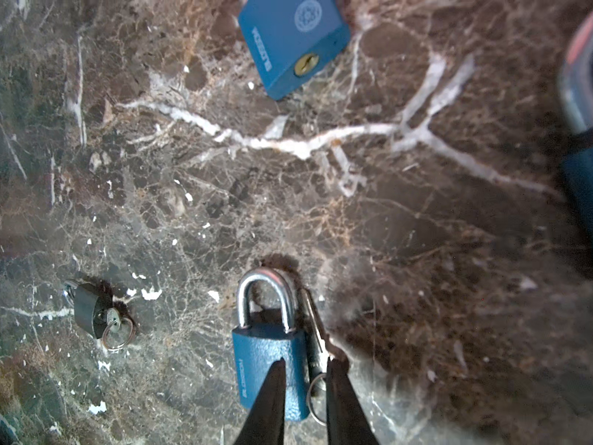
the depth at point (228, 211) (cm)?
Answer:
13.3 cm, roughly.
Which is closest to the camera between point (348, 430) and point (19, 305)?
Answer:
Looks like point (348, 430).
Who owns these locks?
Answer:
The photo can't tell me who owns them.
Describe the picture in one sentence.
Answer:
Several padlocks, some with keys beside or in them, lie on a brown marbled surface with white veins, with dark gripper fingers at the bottom edge.
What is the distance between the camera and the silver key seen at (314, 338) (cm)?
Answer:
Roughly 11.3 cm.
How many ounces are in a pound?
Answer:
16 ounces
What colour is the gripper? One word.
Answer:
Black
